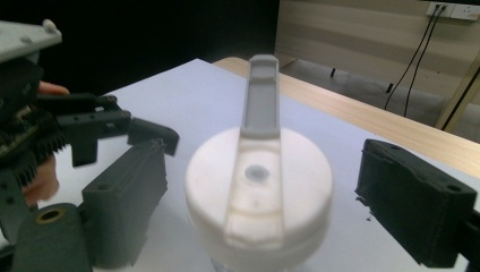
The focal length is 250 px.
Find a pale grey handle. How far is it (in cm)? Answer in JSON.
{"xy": [260, 124], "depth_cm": 16.3}
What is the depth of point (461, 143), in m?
0.333
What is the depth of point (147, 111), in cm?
39.1
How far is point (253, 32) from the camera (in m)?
1.133
